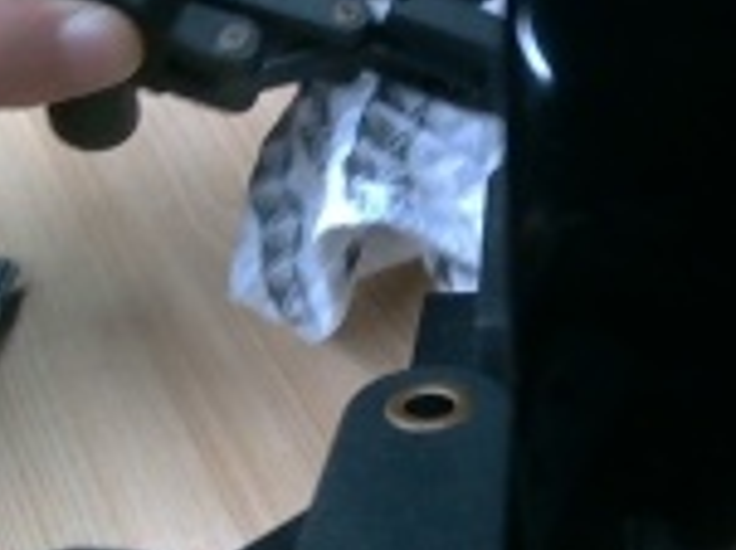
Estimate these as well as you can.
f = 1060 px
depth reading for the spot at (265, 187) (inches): 10
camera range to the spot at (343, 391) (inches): 11
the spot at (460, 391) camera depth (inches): 3
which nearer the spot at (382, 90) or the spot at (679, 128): spot at (679, 128)
